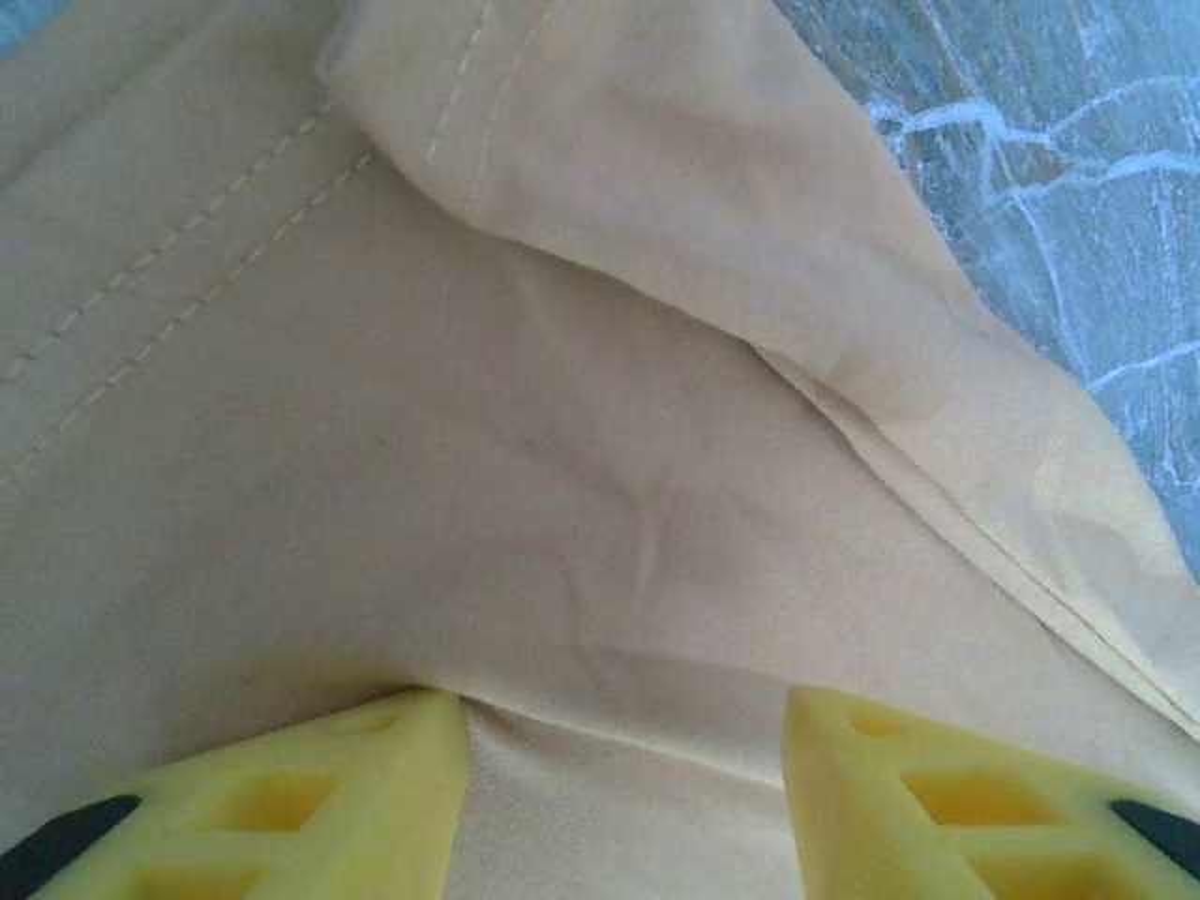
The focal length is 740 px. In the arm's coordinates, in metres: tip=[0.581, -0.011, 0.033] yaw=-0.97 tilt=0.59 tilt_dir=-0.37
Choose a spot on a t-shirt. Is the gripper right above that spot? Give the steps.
T-shirt: pixel (561, 469)
Where the gripper would land: (592, 703)
Gap right in the image ~ -0.003 m
Gap up in the image ~ 0.032 m
Image right, in the arm's axes = (cos(yaw), sin(yaw)) = (cos(-0.97), sin(-0.97)) = (0.565, -0.825)
Image up, in the arm's axes = (-sin(yaw), cos(yaw)) = (0.825, 0.565)
Move = gap right * image right + gap up * image up = -0.003 * (0.565, -0.825) + 0.032 * (0.825, 0.565) = (0.025, 0.021) m
Goal = tip + move = (0.581, -0.011) + (0.025, 0.021) = (0.606, 0.010) m
Distance to move = sqrt(0.025**2 + 0.021**2) = 0.033 m
Lined up (within 0.02 m)? 0.033 >= 0.02, so no
